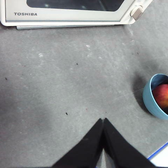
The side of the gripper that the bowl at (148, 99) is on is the right.
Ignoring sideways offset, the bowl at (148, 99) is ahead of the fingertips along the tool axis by 0.228 metres.
